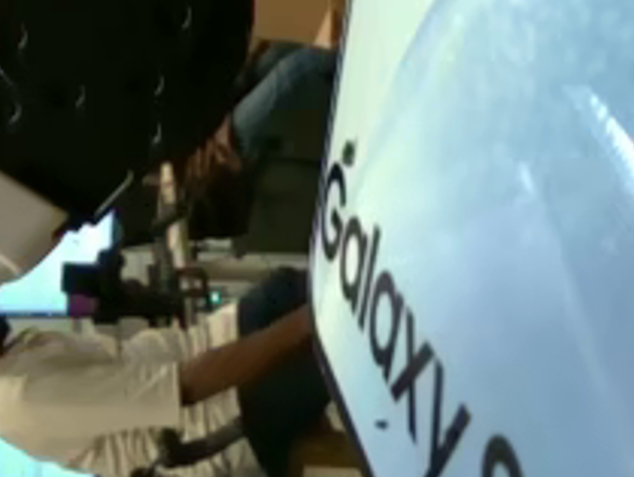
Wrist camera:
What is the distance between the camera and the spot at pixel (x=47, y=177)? Depth: 0.226 m.
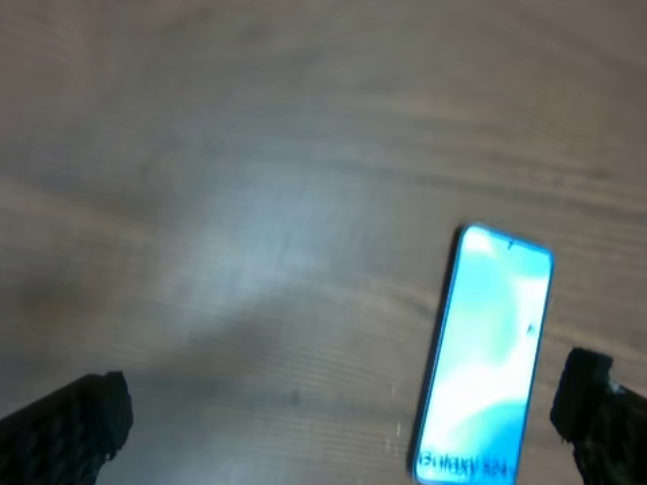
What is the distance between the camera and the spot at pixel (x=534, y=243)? Depth: 0.296 m.
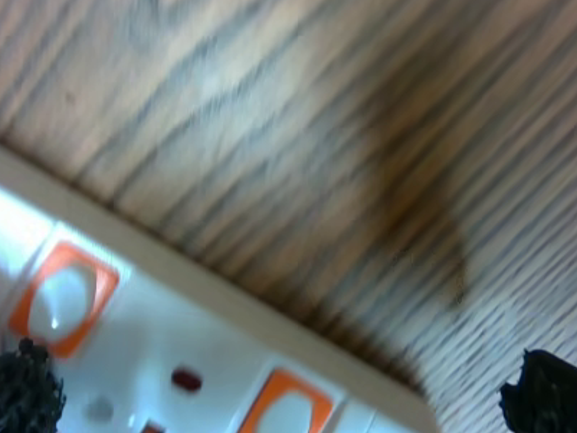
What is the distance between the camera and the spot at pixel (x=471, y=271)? Depth: 0.114 m.
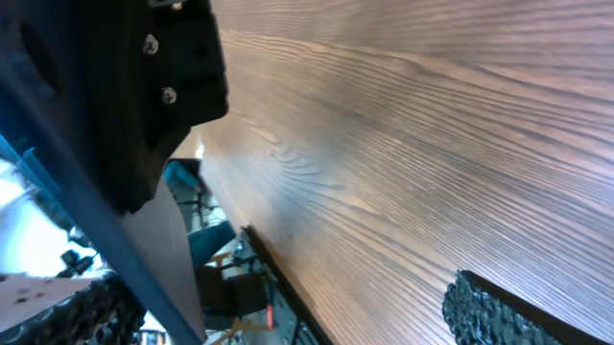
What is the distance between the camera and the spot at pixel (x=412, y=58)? Depth: 0.299 m.
